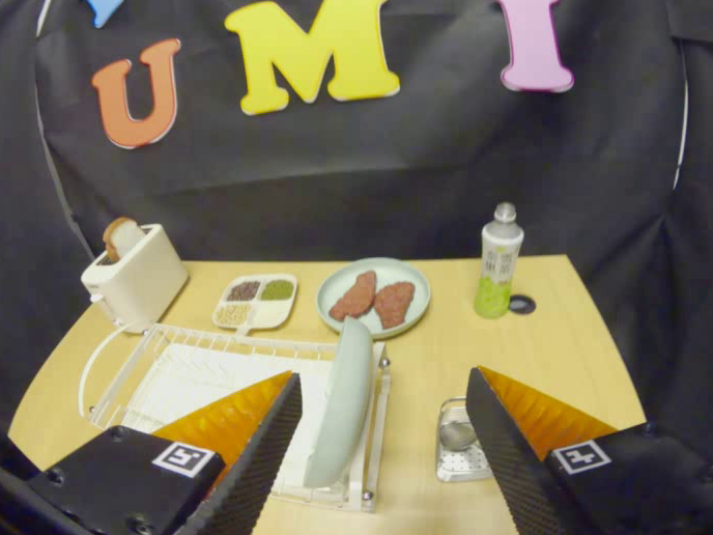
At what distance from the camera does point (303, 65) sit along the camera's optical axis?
0.56m

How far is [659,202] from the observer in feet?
2.01

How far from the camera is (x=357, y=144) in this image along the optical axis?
0.66 m

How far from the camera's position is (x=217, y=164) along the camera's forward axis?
71.8cm

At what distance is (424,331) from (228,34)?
2.617 ft

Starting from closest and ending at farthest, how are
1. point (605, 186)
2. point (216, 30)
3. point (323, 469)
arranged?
point (323, 469) < point (216, 30) < point (605, 186)

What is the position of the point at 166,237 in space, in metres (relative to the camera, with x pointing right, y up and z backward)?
(-0.424, 0.067, -0.651)

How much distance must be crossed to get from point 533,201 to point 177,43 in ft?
3.16

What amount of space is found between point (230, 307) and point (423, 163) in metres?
0.53

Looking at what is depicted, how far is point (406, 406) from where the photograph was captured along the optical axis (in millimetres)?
409

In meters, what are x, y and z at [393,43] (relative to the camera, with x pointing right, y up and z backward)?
(0.061, 0.503, -0.509)

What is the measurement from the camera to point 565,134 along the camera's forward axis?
574 millimetres

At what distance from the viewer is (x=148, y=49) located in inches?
20.03

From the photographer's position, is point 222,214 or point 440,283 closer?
point 440,283

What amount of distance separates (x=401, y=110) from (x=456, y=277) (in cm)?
40.7

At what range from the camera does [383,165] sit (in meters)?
0.69

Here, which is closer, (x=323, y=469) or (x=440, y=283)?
(x=323, y=469)
